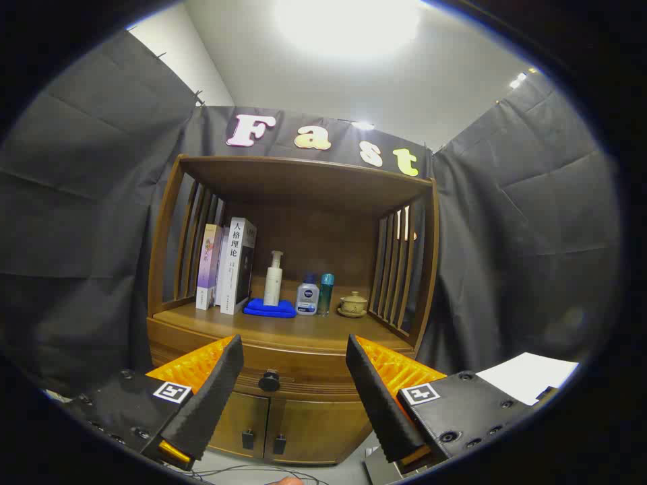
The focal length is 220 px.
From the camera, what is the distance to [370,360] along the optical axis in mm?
106

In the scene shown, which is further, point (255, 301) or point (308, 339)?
point (255, 301)

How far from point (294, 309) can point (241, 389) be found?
0.924 feet

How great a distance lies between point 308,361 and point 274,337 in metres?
0.09

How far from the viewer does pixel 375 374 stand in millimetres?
90

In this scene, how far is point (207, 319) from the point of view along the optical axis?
1.291 ft

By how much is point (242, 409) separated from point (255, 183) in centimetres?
58.4

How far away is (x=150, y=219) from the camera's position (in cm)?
76.0

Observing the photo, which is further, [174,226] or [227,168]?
[174,226]

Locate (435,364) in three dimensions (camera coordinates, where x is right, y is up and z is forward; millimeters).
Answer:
(604, -704, 864)

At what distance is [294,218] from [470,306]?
0.93 meters

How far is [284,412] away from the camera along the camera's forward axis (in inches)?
11.53

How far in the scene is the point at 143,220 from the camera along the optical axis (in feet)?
2.44

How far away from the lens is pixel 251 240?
1.913ft

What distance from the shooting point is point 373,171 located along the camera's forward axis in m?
0.41

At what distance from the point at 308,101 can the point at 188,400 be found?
2.69 m

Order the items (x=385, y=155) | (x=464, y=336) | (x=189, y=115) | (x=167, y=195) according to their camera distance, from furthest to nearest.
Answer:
(x=385, y=155) > (x=189, y=115) > (x=464, y=336) > (x=167, y=195)

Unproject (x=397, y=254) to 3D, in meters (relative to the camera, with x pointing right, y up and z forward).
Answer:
(0.190, -0.035, 0.540)

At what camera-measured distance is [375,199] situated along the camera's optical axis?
55.1 cm

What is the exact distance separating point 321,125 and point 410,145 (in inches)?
29.05

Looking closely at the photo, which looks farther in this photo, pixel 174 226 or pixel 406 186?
pixel 174 226

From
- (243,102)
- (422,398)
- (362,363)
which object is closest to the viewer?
(422,398)

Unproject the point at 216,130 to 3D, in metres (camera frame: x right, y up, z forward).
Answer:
(-0.636, 0.807, 1.073)
